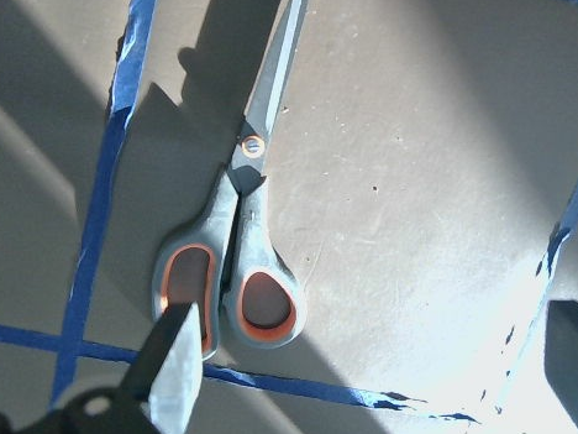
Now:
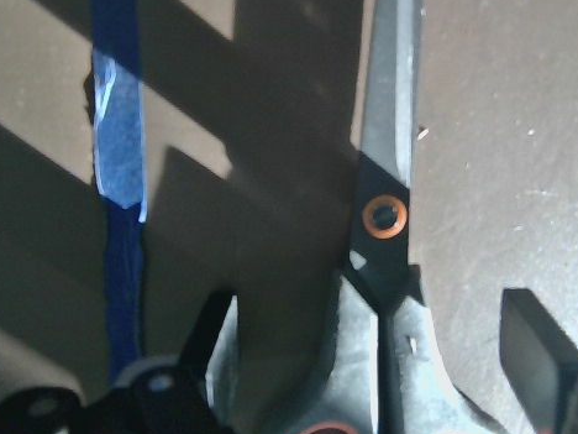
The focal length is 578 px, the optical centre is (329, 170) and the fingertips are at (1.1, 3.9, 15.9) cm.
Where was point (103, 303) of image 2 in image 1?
[98, 153]
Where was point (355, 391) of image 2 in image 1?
[217, 231]
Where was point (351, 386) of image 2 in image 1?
[216, 228]
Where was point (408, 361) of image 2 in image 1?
[248, 224]
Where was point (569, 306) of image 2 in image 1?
[345, 222]
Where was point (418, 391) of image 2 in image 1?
[250, 241]
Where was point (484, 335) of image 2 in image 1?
[296, 226]
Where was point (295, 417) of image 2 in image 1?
[183, 236]
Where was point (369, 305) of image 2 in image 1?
[235, 189]
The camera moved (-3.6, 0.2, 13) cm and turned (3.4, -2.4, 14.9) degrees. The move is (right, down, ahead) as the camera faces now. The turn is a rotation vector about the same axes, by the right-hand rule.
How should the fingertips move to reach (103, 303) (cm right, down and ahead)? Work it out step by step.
In image 1: (98, 153)
Lens distortion: small
Corrected for the turn = (98, 153) rotated by (-3.4, 2.4, -14.9) degrees = (132, 243)
Parallax in y = 243 − 303 = -60 px
Pixels from centre = 243 − 170 = 73 px
Depth = (focal length × move down − pixels from centre × move ahead) ÷ parallax = (578 × 0.2 − 73 × 13) ÷ (-60) = (115.6 − 949) ÷ (-60) = -833.4 ÷ (-60) = 13.9 cm
Right of the camera = (x − centre x) × depth ÷ focal length = (103 − 329) × 13.9 ÷ 578 = -5.4 cm
Down from the camera = (y − centre y) × depth ÷ focal length = (303 − 170) × 13.9 ÷ 578 = 3.2 cm
From the fingertips = (right, down, depth) − fingertips = (-5.4, 3.2, 13.9) − (1.1, 3.9, 15.9) = (-6.5, -0.7, -2.0) cm
Between the fingers? no
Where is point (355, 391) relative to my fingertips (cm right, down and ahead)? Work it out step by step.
In image 1: (217, 231)
Lens distortion: small
Corrected for the turn = (217, 231) rotated by (-3.4, 2.4, -14.9) degrees = (265, 289)
Parallax in y = 289 − 391 = -102 px
Pixels from centre = 289 − 170 = 119 px
Depth = (focal length × move down − pixels from centre × move ahead) ÷ parallax = (578 × 0.2 − 119 × 13) ÷ (-102) = (115.6 − 1547) ÷ (-102) = -1431.4 ÷ (-102) = 14.0 cm
Right of the camera = (x − centre x) × depth ÷ focal length = (355 − 329) × 14.0 ÷ 578 = 0.6 cm
Down from the camera = (y − centre y) × depth ÷ focal length = (391 − 170) × 14.0 ÷ 578 = 5.4 cm
From the fingertips = (right, down, depth) − fingertips = (0.6, 5.4, 14.0) − (1.1, 3.9, 15.9) = (-0.5, 1.5, -1.9) cm
Between the fingers? maybe
